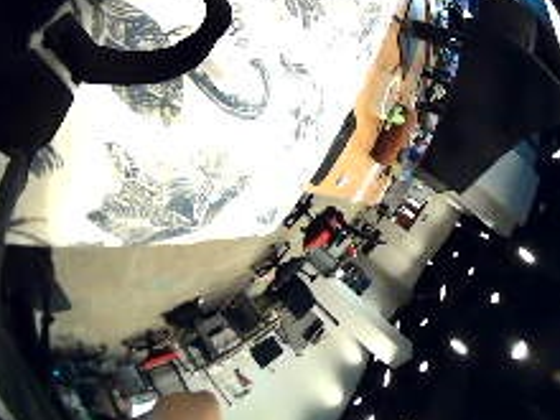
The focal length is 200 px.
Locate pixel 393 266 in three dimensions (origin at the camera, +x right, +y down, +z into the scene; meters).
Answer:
(3.303, 1.674, 5.410)

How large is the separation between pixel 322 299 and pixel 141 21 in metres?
4.694

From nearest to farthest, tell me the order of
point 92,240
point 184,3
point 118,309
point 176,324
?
point 184,3
point 92,240
point 118,309
point 176,324

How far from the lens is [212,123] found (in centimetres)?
10.4

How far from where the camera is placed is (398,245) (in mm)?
5525

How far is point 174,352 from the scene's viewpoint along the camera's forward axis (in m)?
2.012

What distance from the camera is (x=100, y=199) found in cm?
8.0

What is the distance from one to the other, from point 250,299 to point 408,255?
482.8 centimetres

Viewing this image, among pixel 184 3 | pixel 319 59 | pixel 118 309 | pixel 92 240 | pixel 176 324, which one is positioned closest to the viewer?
pixel 184 3

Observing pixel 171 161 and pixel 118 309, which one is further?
pixel 118 309

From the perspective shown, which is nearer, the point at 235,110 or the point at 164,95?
the point at 164,95

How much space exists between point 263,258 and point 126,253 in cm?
158.5

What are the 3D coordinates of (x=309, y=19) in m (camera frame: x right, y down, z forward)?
(0.028, -0.130, 0.099)

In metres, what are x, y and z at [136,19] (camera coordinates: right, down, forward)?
(-0.055, -0.077, 0.041)

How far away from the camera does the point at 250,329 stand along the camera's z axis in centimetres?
263.4

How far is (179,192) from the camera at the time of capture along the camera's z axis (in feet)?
0.389

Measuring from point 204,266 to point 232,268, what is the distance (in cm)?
42.1

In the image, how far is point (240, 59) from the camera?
0.290ft

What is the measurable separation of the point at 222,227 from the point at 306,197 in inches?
77.70

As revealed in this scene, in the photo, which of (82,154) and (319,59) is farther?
(319,59)

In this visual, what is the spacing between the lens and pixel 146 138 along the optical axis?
0.263ft

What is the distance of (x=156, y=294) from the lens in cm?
148.4

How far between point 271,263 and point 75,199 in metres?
2.596
